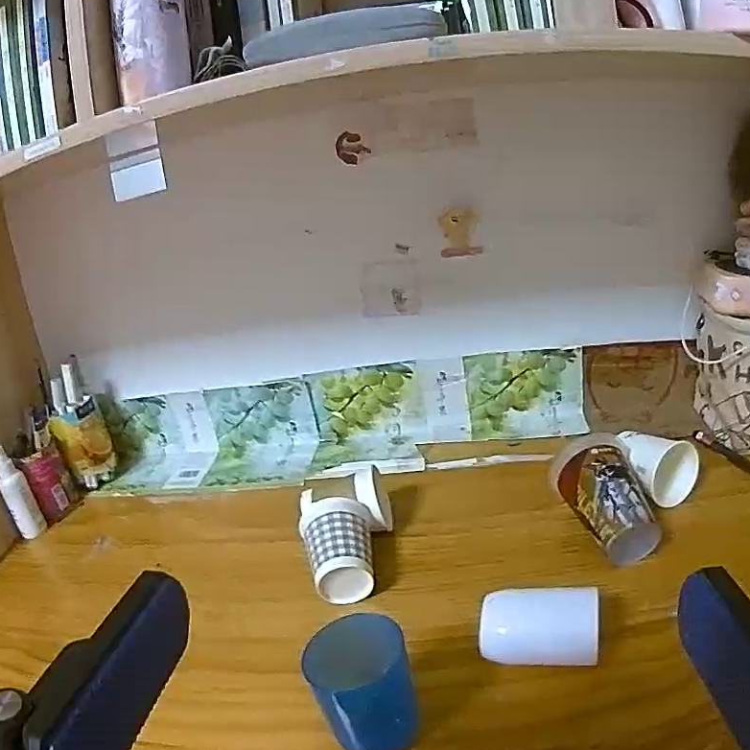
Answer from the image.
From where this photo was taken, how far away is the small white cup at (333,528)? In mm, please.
The depth is 524 mm.
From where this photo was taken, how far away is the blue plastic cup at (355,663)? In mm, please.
The depth is 332 mm.
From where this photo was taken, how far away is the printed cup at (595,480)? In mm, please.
The depth is 531 mm.
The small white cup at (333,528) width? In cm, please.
About 5.8 cm, judging by the image.
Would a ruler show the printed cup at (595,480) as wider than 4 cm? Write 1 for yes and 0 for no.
1
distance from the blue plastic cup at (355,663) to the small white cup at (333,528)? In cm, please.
About 20.2 cm.
